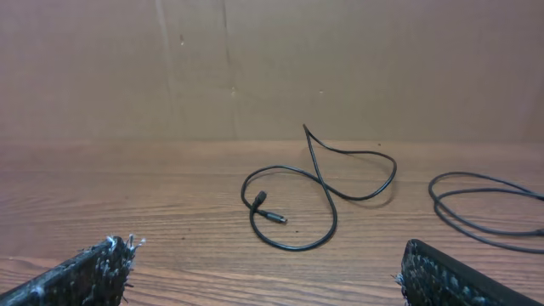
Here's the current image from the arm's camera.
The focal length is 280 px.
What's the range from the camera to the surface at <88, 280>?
7.3 cm
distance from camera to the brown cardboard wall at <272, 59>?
57.0 cm
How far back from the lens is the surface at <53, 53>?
62.9 cm
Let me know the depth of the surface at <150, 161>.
57.8 cm
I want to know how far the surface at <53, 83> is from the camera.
66.0 cm
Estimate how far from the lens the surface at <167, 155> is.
59.5 cm
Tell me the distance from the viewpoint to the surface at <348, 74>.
56.2 cm
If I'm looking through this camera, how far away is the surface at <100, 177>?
52.4 cm
